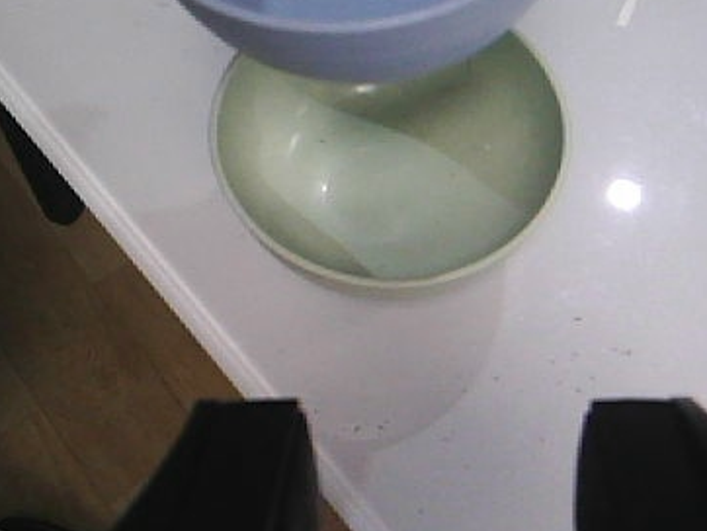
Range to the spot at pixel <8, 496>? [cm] 115
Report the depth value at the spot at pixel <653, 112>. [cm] 43
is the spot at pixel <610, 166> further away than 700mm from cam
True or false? False
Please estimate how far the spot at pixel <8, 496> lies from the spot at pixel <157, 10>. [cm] 85
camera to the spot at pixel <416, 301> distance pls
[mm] 385
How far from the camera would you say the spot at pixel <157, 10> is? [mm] 450
